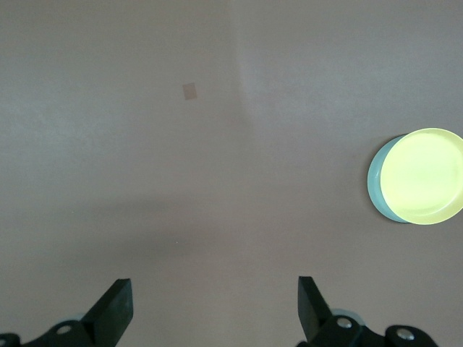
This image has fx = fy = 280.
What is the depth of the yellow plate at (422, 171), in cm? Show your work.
Physical size ≈ 18.4 cm
Edges: (421, 129), (421, 224)
Size in pixels = 224 - 129 = 95 px
Depth = focal length × physical size / size in pixels = 280 × 18.4 / 95 = 54.2 cm
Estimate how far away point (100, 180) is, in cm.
56.2
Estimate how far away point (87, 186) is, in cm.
56.3
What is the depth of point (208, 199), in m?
0.566
